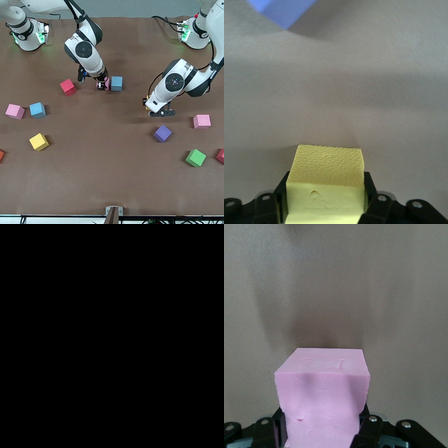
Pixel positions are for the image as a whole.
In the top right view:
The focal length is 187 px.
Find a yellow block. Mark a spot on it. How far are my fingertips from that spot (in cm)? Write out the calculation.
Where the fingertips would meet: at (328, 187), depth ≈ 16.4 cm
Yellow block: at (326, 185), depth ≈ 13.2 cm
Forward = object depth - fingertip depth = 13.2 - 16.4 = -3.2 cm
Right of the fingertips ≈ 0.1 cm
Down from the fingertips ≈ -1.4 cm
Straight-line distance = √(forward² + right² + down²) = √((-3.2)² + 0.1² + (-1.4)²) = 3.5 cm
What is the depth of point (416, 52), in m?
0.159
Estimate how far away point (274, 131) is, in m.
0.176
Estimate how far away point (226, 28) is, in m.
0.148
